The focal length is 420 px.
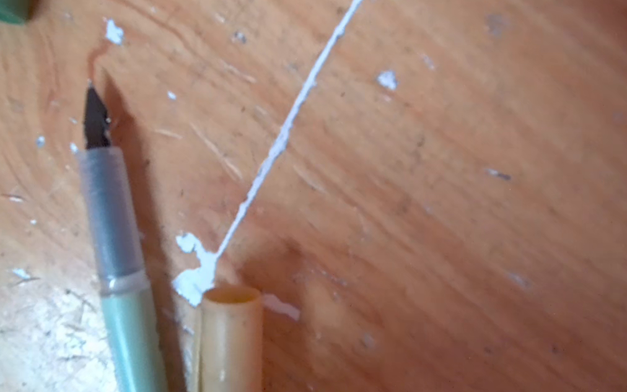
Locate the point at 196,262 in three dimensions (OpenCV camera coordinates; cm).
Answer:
(-2.9, 1.5, 9.6)

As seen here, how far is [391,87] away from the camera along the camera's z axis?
3.80 inches

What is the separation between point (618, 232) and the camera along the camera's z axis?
100 millimetres

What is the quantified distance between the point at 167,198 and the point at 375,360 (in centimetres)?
6.1

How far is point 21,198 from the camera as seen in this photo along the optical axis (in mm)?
93

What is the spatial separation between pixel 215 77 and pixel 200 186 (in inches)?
0.91

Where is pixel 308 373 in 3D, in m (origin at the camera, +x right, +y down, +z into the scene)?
(-0.002, 0.040, 0.099)

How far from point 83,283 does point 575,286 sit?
0.369 ft

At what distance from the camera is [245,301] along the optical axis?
0.272 ft

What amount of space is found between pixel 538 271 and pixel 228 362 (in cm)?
6.9

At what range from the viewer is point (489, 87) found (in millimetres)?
98

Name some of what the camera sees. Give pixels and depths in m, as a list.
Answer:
- tan pen cap [231,368]: 0.081 m

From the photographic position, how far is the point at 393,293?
0.099 meters

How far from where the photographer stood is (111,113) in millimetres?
93

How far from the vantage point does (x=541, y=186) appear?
0.099 metres
